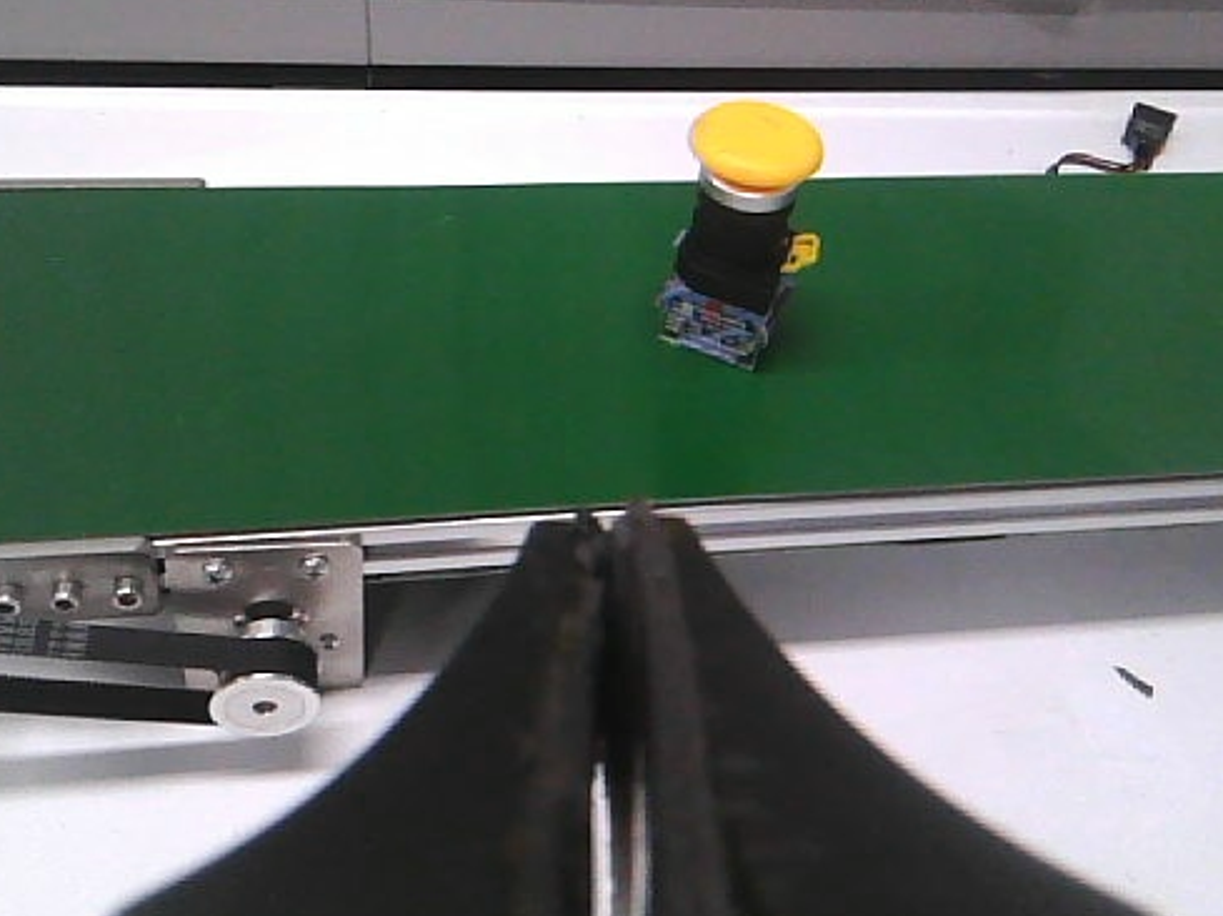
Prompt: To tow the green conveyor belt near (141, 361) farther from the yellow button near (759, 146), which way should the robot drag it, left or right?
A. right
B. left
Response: B

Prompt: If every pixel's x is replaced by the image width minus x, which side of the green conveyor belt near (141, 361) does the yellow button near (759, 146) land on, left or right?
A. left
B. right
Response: A

